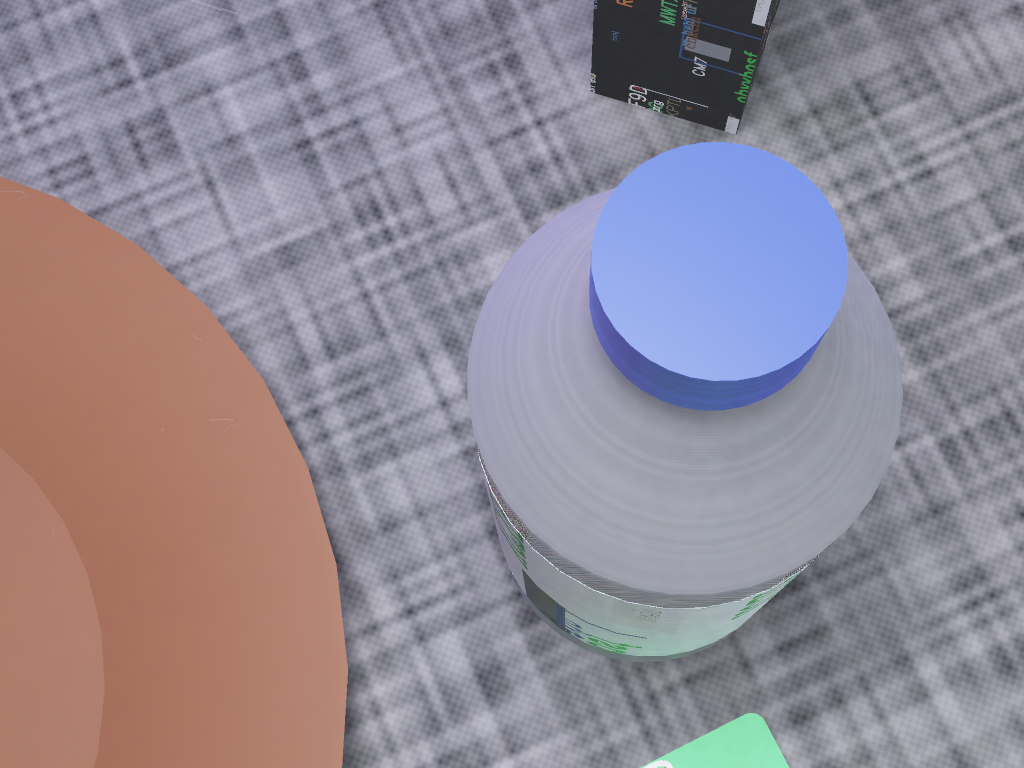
Which lies at a shorter distance from the camera: point <449, 731> or the bottle near <680, 400>? -> the bottle near <680, 400>
Q: distance between the bottle near <680, 400> and point <417, 572>? -> 15.8 centimetres
If you measured straight from point <96, 393> to point <966, 119> with a ruler, what would you get? -> 22.0 centimetres
Given 10 centimetres, is point <32, 350> nearer the camera than that? -> no
